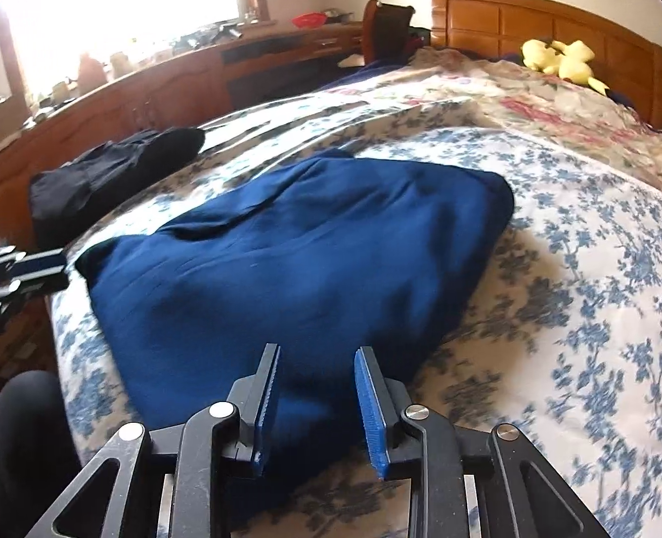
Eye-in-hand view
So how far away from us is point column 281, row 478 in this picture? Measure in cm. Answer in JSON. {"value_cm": 11.4}
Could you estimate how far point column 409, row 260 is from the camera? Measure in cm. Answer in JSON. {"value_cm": 19.3}
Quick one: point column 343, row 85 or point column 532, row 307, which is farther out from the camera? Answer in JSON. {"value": "point column 343, row 85"}
